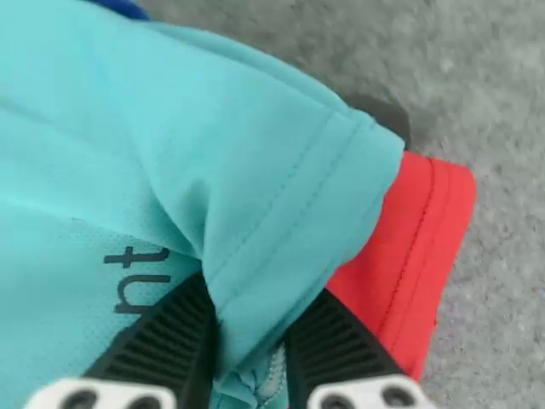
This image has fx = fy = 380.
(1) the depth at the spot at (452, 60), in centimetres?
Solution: Approx. 19.5 centimetres.
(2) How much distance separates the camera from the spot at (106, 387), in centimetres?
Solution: Approx. 7.2 centimetres.
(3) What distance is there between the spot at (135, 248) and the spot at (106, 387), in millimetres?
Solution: Approx. 64 millimetres.
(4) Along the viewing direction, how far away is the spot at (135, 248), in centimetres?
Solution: Approx. 13.1 centimetres.
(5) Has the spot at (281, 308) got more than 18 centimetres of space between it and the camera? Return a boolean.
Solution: False
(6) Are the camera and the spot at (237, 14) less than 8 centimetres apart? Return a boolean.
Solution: False
